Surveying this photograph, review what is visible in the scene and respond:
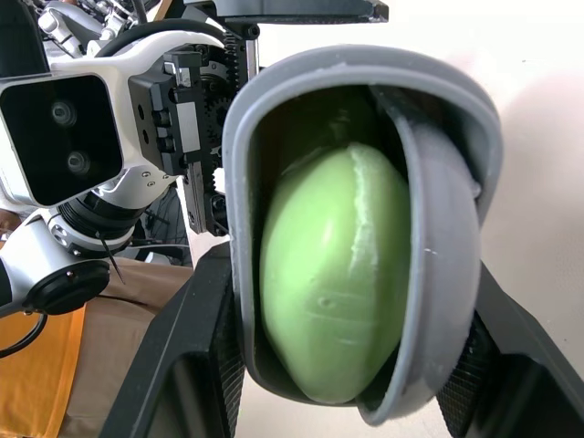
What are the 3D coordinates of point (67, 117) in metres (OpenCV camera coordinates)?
(-0.079, -0.035, 0.122)

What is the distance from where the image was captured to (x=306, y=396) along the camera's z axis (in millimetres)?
67

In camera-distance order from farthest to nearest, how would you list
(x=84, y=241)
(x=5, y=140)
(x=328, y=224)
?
(x=84, y=241) > (x=5, y=140) > (x=328, y=224)

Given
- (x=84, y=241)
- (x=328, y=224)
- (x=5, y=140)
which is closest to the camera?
(x=328, y=224)

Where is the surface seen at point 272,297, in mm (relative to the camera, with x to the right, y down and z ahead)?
(-4, 13, 59)

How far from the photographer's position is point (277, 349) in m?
0.06

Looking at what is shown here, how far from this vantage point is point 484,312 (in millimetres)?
63

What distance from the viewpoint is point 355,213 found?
5.4cm

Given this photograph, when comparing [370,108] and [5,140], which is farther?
[5,140]

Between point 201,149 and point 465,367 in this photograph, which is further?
point 201,149

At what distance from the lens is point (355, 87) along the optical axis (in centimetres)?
6.5

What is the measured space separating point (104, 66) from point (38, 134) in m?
0.04

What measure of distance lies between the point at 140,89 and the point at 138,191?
13.2 centimetres

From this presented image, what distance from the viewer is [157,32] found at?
0.16 metres

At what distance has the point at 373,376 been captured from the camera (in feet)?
0.20

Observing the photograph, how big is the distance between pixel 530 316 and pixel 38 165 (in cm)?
14.3

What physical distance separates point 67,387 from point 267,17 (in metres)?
0.79

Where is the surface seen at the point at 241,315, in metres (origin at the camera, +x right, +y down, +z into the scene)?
(-0.009, 0.018, 0.064)

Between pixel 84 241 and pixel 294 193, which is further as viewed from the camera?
pixel 84 241

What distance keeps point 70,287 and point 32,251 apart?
39 millimetres

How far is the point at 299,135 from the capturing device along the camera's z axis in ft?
0.22

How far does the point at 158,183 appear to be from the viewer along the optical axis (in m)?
0.25

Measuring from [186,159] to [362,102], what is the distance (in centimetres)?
8.8
